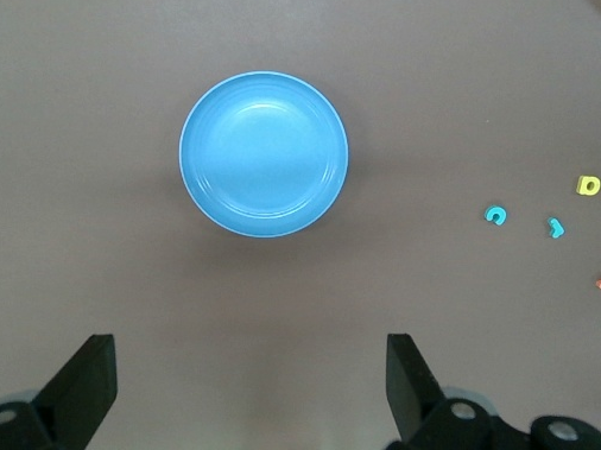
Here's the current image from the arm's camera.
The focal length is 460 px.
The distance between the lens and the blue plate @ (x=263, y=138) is 21.7 in.
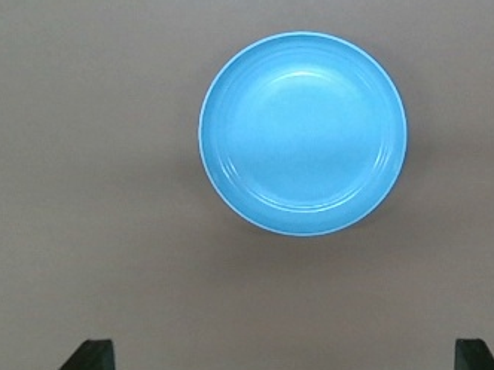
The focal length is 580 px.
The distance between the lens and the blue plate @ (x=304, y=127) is 22.2 in.
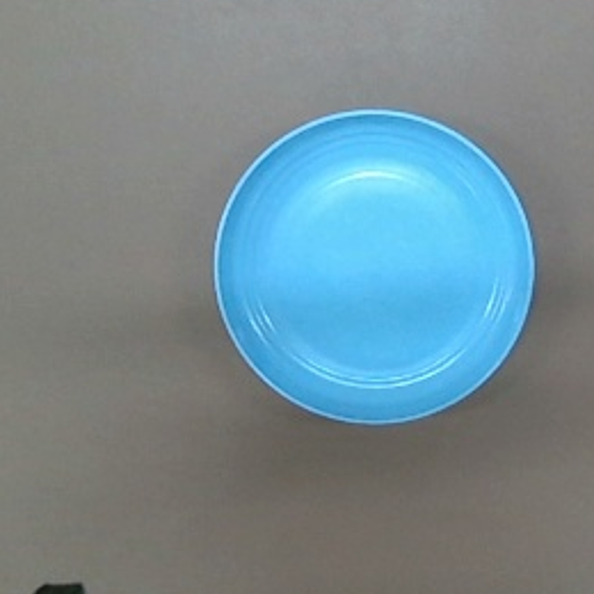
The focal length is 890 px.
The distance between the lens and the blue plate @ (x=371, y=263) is 22.2 in.
